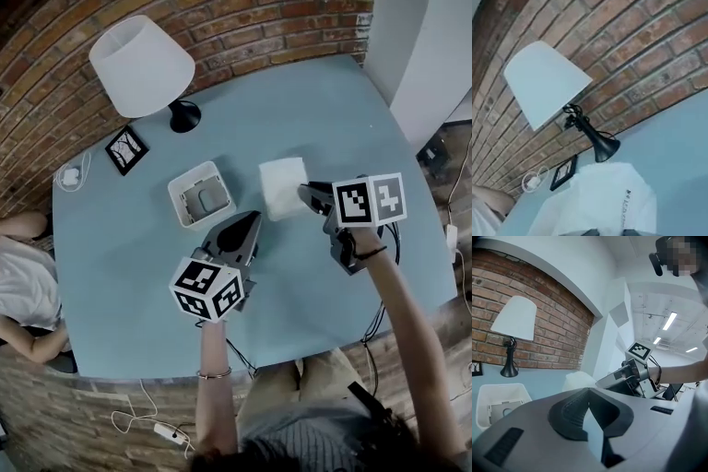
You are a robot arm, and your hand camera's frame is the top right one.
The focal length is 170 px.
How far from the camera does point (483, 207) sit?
83.5cm

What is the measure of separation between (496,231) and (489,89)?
0.758 m

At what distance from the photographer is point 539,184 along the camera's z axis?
0.760 m

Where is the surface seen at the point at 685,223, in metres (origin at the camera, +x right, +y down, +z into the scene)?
(0.125, 0.137, 0.173)

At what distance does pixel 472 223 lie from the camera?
74.6cm

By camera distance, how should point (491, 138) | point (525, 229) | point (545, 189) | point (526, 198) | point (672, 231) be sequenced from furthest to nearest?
point (491, 138) → point (526, 198) → point (545, 189) → point (525, 229) → point (672, 231)

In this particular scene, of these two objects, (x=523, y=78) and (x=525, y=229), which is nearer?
(x=523, y=78)

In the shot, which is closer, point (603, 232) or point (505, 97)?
point (603, 232)

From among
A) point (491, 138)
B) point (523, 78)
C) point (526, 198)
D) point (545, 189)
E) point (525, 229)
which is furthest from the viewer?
point (491, 138)

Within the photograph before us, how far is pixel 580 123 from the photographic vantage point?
19.43 inches

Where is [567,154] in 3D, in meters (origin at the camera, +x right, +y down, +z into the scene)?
(-0.103, 0.164, 0.751)

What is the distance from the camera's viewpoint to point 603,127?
613 millimetres

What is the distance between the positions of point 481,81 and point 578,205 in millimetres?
826

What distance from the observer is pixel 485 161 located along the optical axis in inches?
43.39

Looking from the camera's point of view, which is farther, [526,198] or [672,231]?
[526,198]

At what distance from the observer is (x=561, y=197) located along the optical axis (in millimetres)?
336

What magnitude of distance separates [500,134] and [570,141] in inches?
17.12

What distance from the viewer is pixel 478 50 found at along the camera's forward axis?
660mm

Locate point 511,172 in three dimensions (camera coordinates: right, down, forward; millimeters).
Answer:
(-520, 341, 1031)

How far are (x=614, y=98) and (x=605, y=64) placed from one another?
0.368ft

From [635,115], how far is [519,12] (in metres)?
0.519

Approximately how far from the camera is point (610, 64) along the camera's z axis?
1.651 feet

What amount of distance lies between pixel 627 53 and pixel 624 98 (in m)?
0.140
